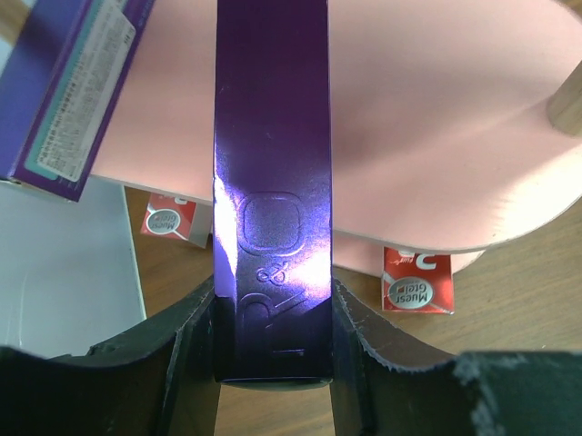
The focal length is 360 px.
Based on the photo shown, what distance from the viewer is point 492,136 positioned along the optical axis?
18.6 cm

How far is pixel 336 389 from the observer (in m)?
0.108

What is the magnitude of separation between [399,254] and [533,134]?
145 millimetres

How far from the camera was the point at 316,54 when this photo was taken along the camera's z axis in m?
0.121

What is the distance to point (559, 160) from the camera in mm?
176

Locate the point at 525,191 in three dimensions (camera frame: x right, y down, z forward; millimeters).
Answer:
(114, -15, 176)

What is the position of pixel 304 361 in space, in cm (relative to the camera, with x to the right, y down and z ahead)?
(0.2, 4.3, 10.9)

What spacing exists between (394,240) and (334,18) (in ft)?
0.493

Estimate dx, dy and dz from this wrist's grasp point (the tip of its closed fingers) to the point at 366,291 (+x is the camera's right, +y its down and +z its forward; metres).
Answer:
(0.080, 0.048, 0.216)

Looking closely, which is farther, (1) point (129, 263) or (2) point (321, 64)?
(1) point (129, 263)

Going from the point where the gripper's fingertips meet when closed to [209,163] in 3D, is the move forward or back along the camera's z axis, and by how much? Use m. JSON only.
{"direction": "forward", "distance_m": 0.067}

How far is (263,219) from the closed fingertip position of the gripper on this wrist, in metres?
0.042

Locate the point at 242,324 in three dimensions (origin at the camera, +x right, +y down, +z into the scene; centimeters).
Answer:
(-1.7, 3.2, 11.0)

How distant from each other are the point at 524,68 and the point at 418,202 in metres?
0.096

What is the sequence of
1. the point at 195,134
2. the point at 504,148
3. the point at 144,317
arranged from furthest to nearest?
the point at 144,317 > the point at 195,134 > the point at 504,148

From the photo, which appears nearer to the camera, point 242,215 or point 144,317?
point 242,215

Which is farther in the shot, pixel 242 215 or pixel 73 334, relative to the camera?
pixel 73 334

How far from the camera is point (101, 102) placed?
217 mm

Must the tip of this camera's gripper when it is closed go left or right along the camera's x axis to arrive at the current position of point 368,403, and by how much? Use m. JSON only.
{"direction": "right", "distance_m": 0.022}

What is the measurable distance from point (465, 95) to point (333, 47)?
3.34 inches

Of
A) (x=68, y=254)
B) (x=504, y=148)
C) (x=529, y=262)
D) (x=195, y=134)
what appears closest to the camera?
(x=504, y=148)

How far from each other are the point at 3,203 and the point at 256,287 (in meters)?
0.336

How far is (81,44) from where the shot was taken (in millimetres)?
202

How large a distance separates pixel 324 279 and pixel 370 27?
18.0 centimetres

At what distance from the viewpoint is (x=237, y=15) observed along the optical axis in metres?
0.122

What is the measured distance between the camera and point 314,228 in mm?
115

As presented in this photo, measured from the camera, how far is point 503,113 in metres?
0.188
